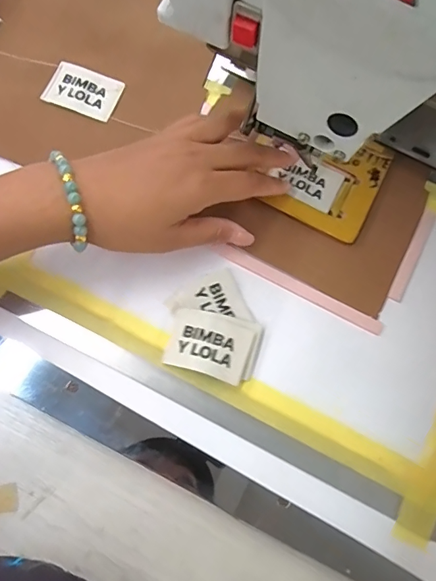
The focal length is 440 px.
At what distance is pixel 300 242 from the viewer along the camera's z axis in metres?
0.344

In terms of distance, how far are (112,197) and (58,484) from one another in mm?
199

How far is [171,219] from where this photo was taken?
0.287m

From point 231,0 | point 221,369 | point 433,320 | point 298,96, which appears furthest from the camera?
point 433,320

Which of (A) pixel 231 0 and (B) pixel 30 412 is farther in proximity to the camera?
(B) pixel 30 412

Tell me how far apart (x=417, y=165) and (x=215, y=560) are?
0.337 m

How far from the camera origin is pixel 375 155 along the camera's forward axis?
36.4cm

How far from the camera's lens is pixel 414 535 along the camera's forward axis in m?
0.291

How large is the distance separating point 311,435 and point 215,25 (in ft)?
0.852

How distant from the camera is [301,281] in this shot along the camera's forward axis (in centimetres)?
33.6

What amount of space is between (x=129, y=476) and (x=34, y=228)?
6.95 inches

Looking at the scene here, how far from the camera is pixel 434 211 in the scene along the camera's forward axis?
1.184 ft

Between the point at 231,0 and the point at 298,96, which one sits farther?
the point at 298,96

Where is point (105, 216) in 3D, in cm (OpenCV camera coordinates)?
(-6.8, -4.5, 27.0)

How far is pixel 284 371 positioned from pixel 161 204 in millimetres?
144

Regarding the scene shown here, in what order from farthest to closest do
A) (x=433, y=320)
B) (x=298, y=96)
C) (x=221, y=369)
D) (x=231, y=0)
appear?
(x=433, y=320) > (x=221, y=369) > (x=298, y=96) > (x=231, y=0)

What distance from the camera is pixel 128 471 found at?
30.7 cm

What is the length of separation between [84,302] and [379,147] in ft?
0.868

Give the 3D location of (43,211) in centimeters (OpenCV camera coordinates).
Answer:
(-10.3, -4.6, 26.2)

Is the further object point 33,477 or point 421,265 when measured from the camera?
point 421,265

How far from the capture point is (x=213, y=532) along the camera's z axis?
30.2 cm

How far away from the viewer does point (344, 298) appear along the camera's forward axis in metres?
0.336

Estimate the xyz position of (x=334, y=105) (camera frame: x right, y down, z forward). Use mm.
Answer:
(63, -100, 240)
